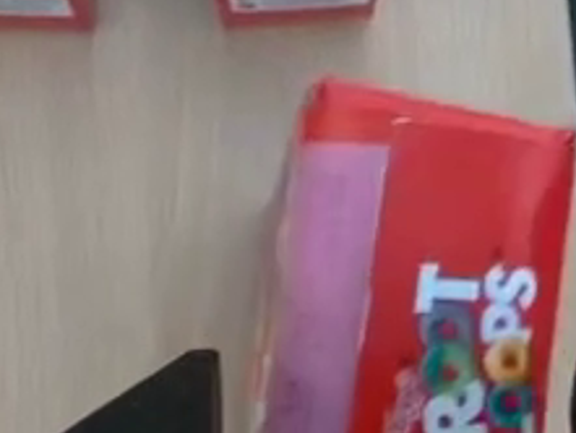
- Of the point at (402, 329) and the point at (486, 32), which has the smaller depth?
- The point at (402, 329) is nearer the lens.
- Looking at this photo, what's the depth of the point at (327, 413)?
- Its depth is about 10.9 cm.
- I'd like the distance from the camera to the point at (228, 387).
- Around 22.4 cm.
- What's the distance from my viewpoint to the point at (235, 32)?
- 24.1 cm or so.
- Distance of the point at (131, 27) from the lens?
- 23.9 cm, roughly.
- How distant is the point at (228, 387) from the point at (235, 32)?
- Close to 9.8 cm.
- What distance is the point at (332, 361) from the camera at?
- 11.0 cm, roughly.
